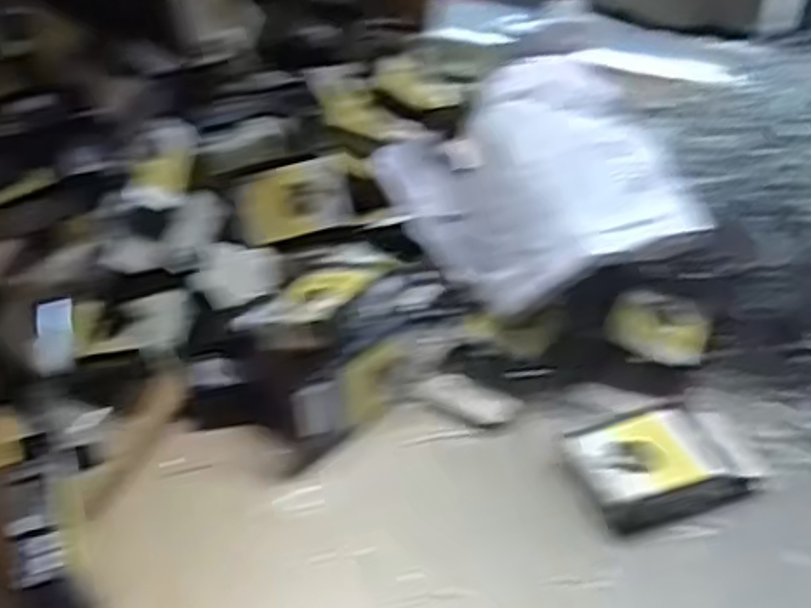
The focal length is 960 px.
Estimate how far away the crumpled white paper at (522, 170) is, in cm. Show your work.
Opposite edges: (444, 273), (652, 133)
Real span ≈ 16.2 cm
Span in pixels = √((652 − 444)² + (273 − 133)²) = 251 px
Distance from the camera = focal length × real span ÷ span in pixels = 960 × 16.2 ÷ 251 = 62.0 cm
